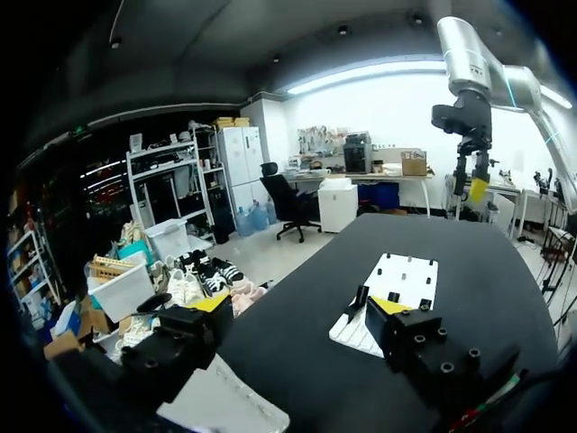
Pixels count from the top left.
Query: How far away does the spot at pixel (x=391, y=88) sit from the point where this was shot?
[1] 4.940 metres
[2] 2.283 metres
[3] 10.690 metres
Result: 2
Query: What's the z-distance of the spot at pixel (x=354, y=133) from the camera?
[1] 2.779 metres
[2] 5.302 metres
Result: 1
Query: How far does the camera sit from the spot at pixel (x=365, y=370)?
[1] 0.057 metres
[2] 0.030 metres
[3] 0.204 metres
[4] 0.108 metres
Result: 3
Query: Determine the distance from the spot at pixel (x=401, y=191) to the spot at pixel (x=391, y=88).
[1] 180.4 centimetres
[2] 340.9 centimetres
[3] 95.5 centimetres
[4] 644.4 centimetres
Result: 1
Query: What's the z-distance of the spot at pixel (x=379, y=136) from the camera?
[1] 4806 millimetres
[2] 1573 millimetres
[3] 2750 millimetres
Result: 3
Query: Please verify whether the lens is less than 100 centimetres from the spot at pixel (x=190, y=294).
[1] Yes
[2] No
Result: 1
